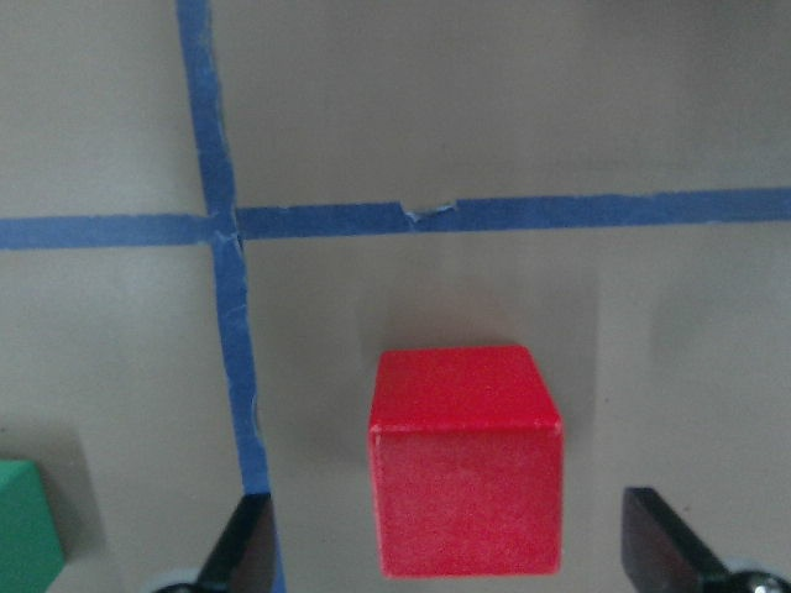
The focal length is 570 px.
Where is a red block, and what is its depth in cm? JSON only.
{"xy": [465, 429], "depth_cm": 14.4}
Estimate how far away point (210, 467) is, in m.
0.214
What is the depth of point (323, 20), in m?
0.166
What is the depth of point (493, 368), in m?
0.173
